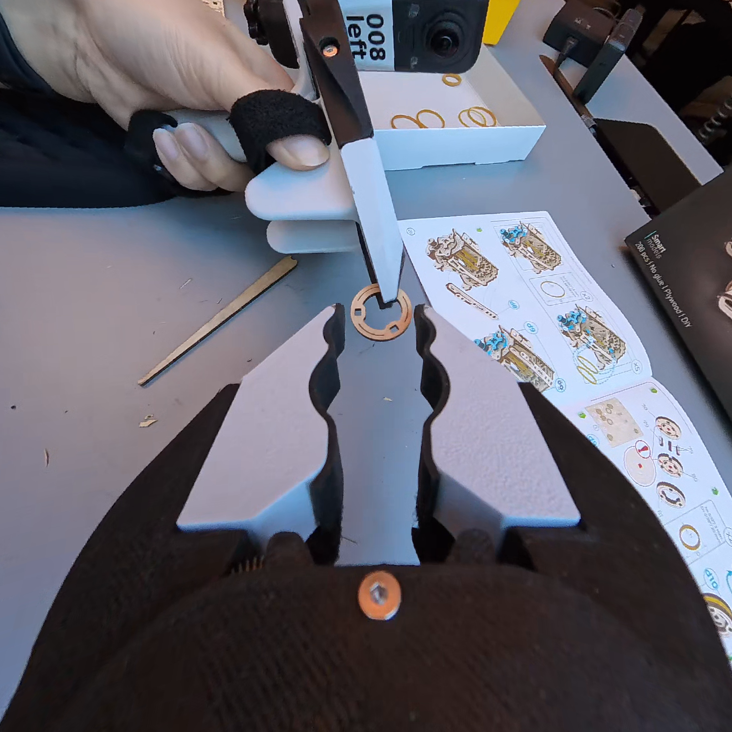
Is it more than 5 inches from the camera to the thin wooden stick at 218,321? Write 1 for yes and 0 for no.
1
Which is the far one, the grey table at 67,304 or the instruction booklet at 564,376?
The instruction booklet.
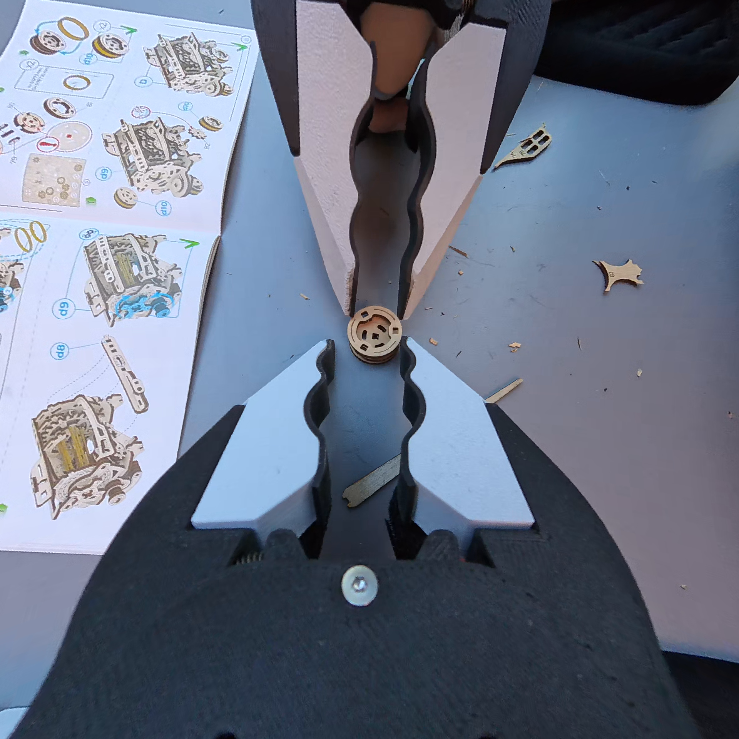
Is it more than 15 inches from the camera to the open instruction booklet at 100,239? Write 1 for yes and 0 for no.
0
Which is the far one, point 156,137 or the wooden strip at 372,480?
Point 156,137.
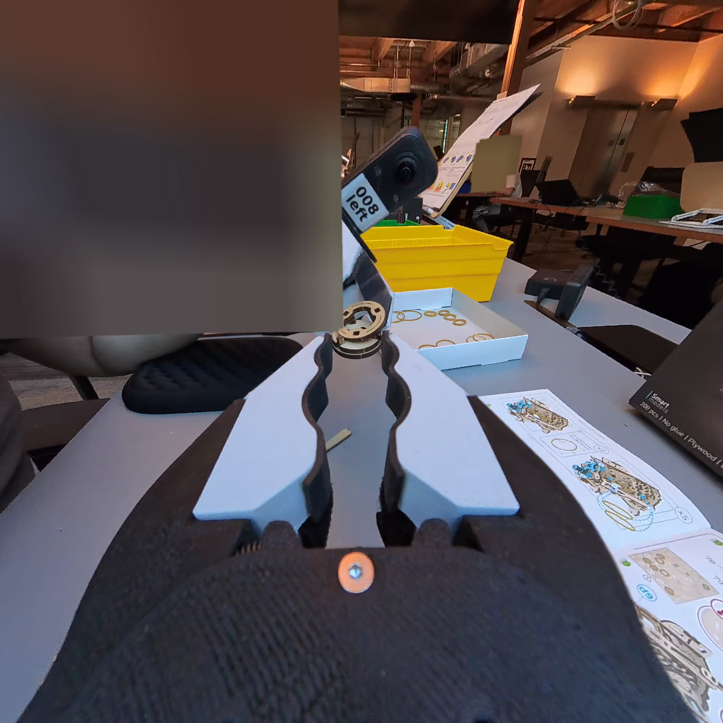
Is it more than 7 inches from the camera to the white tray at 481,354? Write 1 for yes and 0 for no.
1
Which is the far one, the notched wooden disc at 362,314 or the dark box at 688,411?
The dark box.
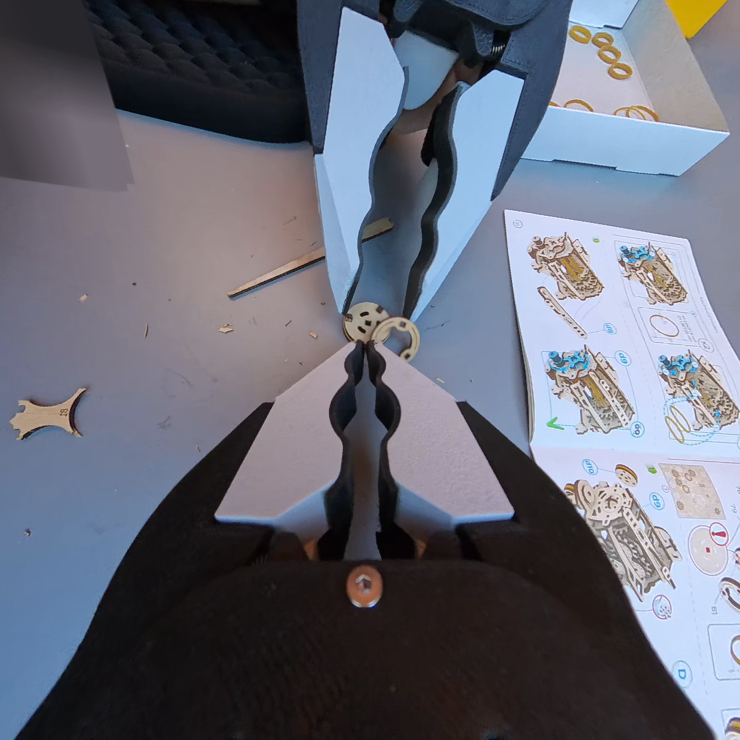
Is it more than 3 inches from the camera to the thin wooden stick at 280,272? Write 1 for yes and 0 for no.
1
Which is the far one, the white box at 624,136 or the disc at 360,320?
The white box.
